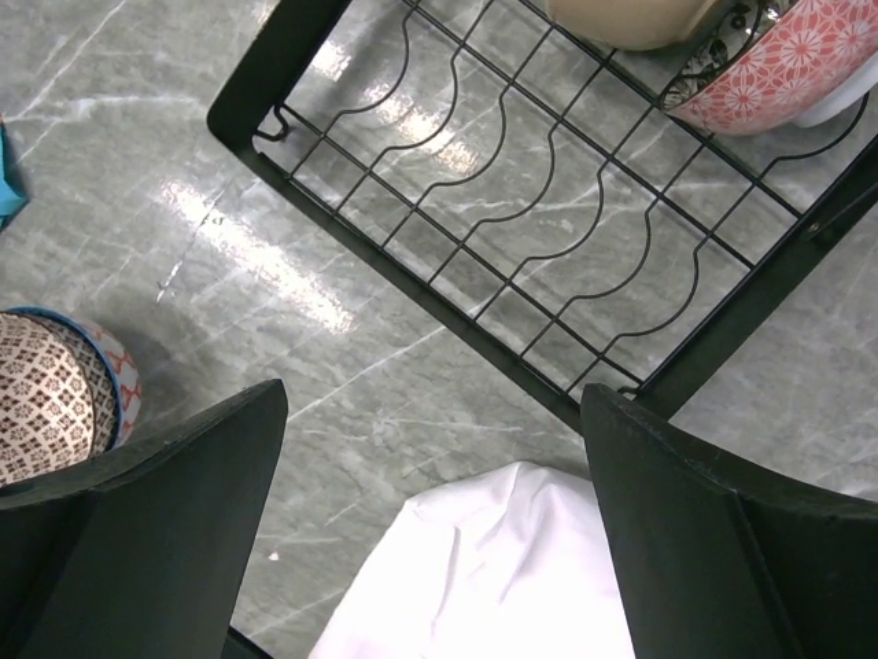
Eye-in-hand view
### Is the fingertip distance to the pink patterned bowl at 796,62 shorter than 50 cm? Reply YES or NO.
YES

